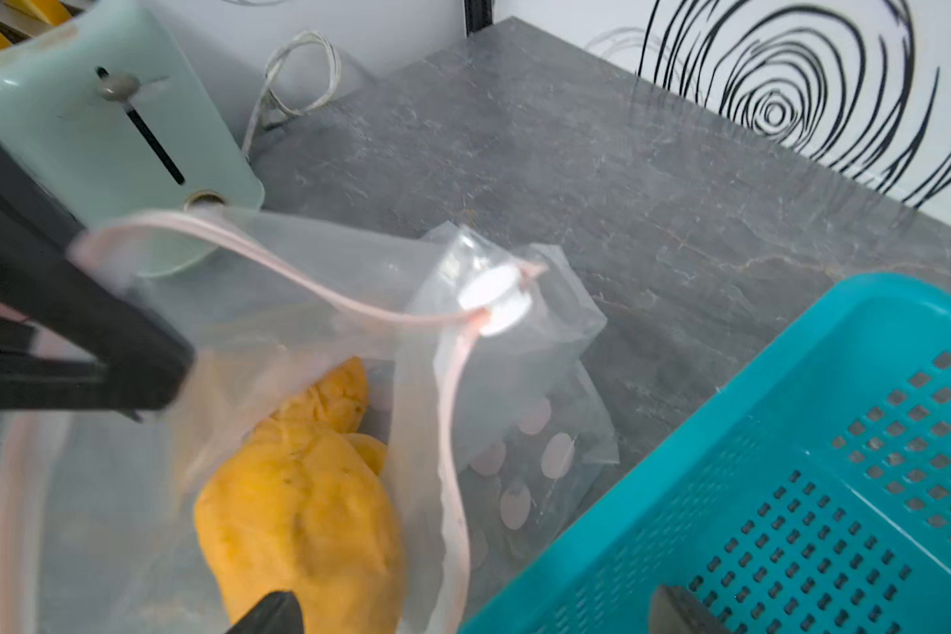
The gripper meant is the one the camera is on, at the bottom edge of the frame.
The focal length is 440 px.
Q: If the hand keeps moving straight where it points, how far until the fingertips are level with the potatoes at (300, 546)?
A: Ignoring sideways offset, the potatoes at (300, 546) is ahead of the fingertips along the gripper's pointing direction by 1.2 in.
